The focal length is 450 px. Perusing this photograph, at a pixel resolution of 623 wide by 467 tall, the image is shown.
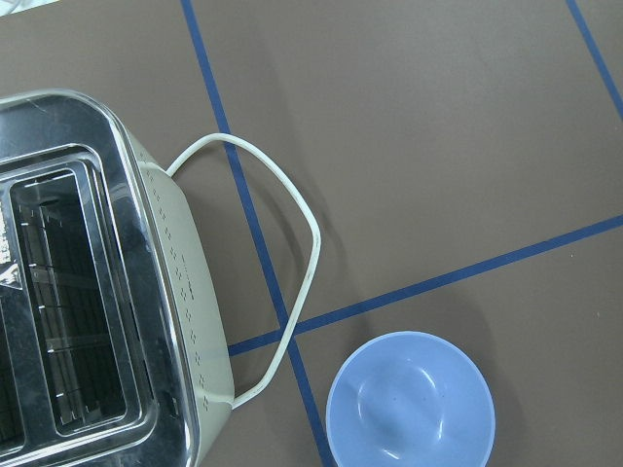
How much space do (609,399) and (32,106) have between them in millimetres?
527

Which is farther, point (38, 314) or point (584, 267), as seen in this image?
point (584, 267)

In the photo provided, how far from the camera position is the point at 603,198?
0.457 m

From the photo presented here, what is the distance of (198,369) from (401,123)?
0.318 m

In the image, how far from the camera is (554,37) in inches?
19.14

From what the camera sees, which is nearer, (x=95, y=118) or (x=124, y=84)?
(x=95, y=118)

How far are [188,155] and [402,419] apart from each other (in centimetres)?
32.5

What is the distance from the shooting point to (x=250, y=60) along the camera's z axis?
0.471 metres

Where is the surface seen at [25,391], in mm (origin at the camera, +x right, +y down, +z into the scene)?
(-156, 85, 246)

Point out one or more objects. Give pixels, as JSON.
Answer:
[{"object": "white cable", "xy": [314, 237]}]

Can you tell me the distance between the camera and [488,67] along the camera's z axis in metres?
0.478

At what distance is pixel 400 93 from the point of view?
47.0cm

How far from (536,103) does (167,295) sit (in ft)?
1.382

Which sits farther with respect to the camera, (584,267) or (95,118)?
(584,267)

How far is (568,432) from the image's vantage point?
418mm

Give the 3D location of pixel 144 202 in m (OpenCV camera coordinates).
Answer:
(-0.097, -0.019, 0.264)

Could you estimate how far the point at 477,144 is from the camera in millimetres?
463

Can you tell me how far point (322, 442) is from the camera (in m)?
0.413
